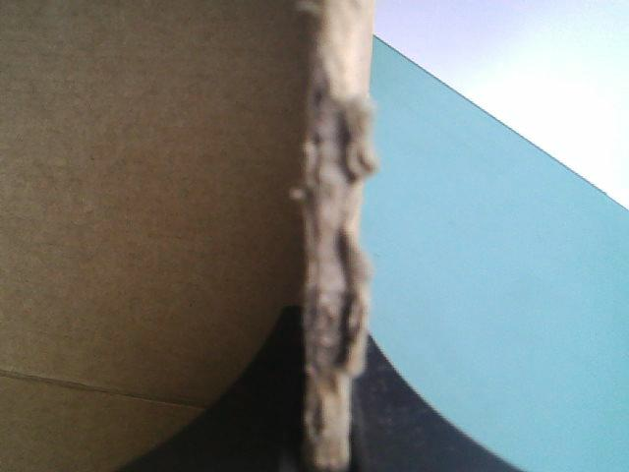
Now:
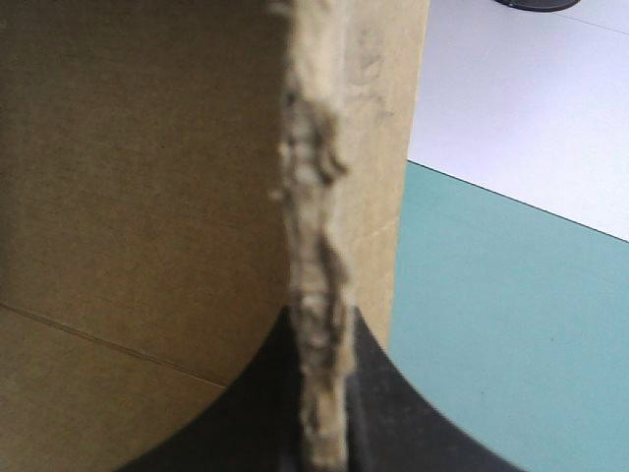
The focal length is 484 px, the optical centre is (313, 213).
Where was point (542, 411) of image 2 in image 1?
[409, 267]
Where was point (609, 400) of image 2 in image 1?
[469, 267]
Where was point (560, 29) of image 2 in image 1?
out of view
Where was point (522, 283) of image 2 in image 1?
[421, 158]
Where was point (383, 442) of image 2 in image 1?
on the gripper
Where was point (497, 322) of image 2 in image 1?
[390, 188]
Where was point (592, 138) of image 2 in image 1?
[520, 34]
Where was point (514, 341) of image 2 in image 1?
[401, 207]
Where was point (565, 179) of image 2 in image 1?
[485, 69]
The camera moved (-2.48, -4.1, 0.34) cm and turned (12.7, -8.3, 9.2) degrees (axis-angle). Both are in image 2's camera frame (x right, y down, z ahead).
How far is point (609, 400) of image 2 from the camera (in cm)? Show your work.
Same point in image 1: (469, 267)
Lens distortion: small
With the camera's turn undone = (469, 267) rotated by (-12.7, 8.3, -9.2) degrees = (577, 352)
Parallax in y = 352 − 400 = -48 px
Pixels from centre = 352 − 213 = 139 px
Depth = (focal length × move down − pixels from centre × move ahead) ÷ parallax = (484 × (-4.1) − 139 × 0.34) ÷ (-48) = (-1984.4 − 47.26) ÷ (-48) = -2031.66 ÷ (-48) = 42.3 cm
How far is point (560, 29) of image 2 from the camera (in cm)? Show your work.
Same point in image 1: out of view, so can't triangulate
Depth by eye ≈ 72.3 cm
